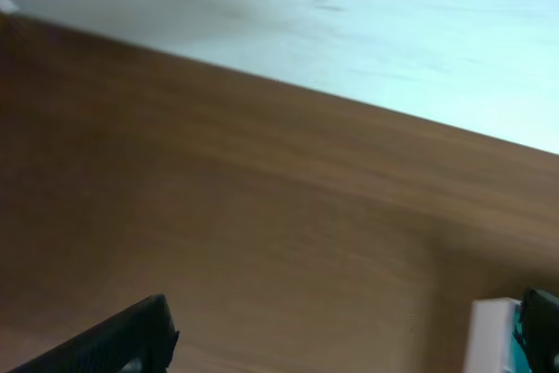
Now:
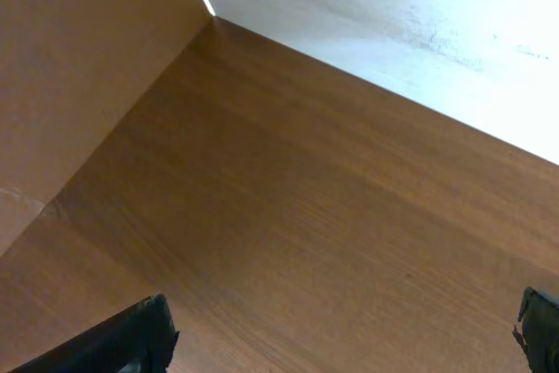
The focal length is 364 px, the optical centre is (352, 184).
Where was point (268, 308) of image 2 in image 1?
hidden
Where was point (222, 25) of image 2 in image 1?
[27, 23]
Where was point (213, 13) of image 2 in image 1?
[9, 11]
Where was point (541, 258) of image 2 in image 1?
[389, 198]
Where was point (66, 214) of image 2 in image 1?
out of view
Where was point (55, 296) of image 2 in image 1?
out of view
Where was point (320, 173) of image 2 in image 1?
[167, 162]
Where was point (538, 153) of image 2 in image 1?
[374, 106]
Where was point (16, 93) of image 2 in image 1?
out of view
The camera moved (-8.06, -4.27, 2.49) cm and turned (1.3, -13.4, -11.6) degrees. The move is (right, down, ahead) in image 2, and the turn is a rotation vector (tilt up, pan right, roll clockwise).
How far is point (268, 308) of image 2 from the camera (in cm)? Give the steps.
Same point in image 1: hidden, so can't triangulate
Depth by eye ≈ 47.1 cm
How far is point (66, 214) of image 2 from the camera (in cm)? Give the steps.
Same point in image 1: out of view, so can't triangulate
Depth by eye ≈ 54.1 cm
